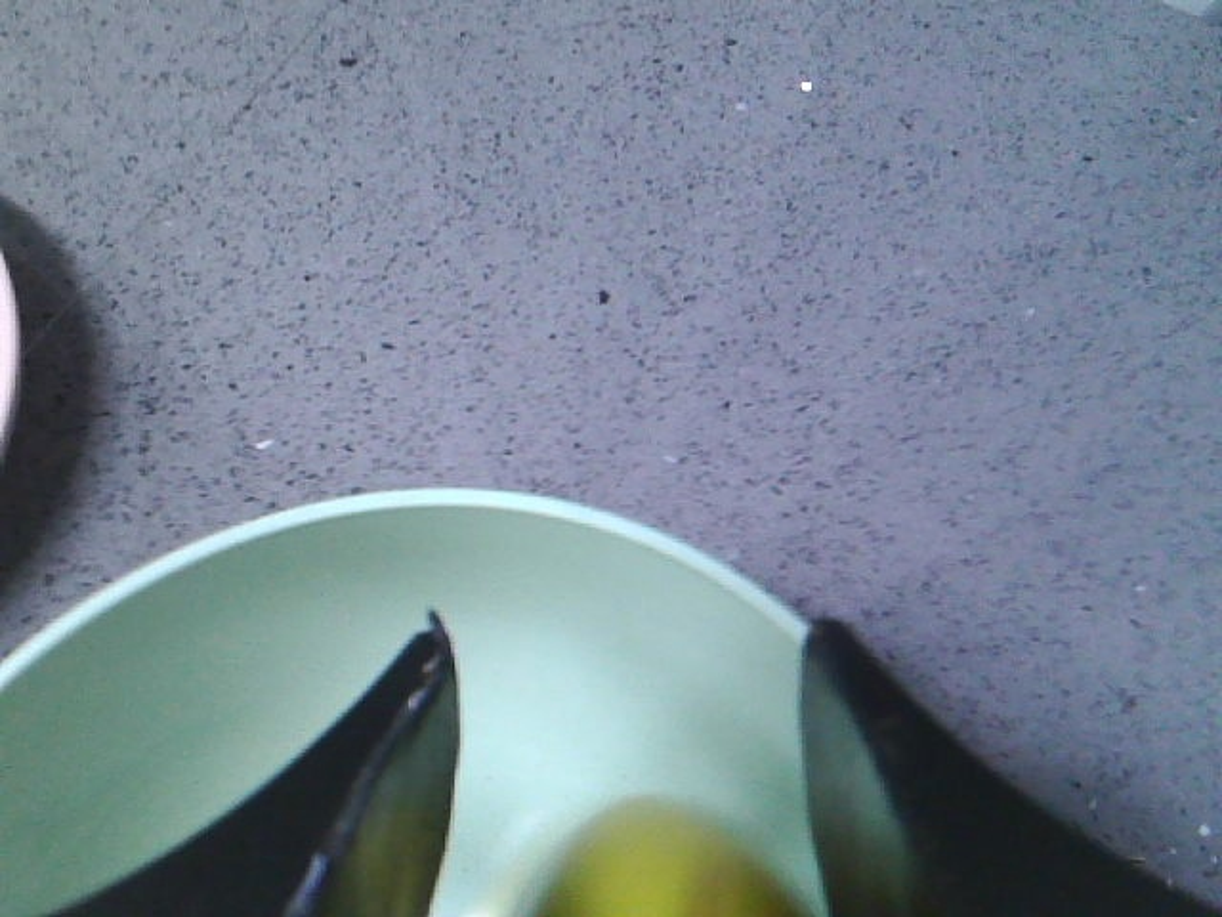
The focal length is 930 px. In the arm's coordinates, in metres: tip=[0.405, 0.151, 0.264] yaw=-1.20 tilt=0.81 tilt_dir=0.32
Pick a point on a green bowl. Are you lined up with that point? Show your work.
Green bowl: at (625, 667)
Where the gripper would land if it went straight down: (601, 789)
Offset right in the image ≈ 0.006 m
Offset up in the image ≈ 0.023 m
Image right, in the arm's axes = (cos(yaw), sin(yaw)) = (cos(-1.20), sin(-1.20)) = (0.362, -0.932)
Image up, in the arm's axes = (-sin(yaw), cos(yaw)) = (0.932, 0.362)
Move = offset right × image right + offset up × image up = 0.006 × (0.362, -0.932) + 0.023 × (0.932, 0.362) = (0.024, 0.003) m
Target = tip + move = (0.405, 0.151) + (0.024, 0.003) = (0.429, 0.154) m
Distance to move = √(0.024² + 0.003²) = 0.024 m
Lined up (within 0.02 m)? 0.024 ≥ 0.02, so no
